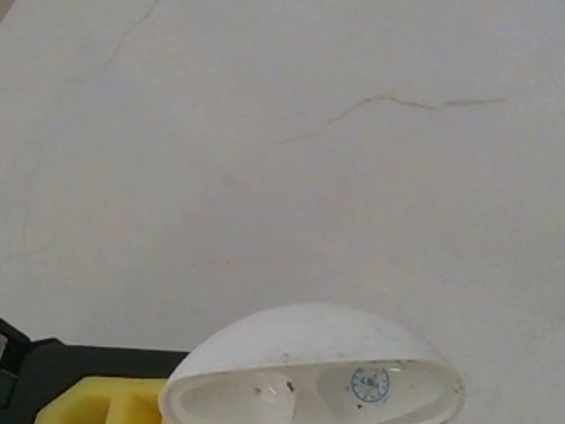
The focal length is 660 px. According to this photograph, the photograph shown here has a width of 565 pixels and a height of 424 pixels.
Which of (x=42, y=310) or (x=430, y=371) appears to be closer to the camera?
(x=430, y=371)

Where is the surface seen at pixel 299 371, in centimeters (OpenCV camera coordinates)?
(0.2, 2.3, 9.4)

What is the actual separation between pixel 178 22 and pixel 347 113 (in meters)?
0.172

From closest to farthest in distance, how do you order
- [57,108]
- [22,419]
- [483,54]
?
[22,419]
[483,54]
[57,108]

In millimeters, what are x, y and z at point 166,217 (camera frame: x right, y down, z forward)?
(-68, 3, 387)

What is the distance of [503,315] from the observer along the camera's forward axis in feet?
0.878

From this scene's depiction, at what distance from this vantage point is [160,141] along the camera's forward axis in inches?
16.55

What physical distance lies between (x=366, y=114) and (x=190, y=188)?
11.1 centimetres

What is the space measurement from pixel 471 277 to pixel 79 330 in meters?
0.227

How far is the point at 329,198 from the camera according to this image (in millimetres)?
336

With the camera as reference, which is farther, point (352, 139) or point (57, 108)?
point (57, 108)

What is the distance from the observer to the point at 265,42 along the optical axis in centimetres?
41.3

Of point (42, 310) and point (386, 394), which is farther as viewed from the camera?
point (42, 310)

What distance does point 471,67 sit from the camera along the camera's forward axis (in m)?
0.331

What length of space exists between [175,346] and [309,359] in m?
0.261

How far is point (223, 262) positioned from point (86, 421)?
0.229 meters

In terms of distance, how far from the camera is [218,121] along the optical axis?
40.1 centimetres

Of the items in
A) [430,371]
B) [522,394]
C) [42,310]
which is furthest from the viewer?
[42,310]

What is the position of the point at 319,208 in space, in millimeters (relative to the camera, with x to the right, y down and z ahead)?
(18, -1, 337)

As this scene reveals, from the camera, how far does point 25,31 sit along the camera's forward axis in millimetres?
569

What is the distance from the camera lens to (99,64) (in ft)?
1.615

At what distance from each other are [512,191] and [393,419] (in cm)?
21.3

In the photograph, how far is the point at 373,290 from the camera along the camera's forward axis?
301 mm
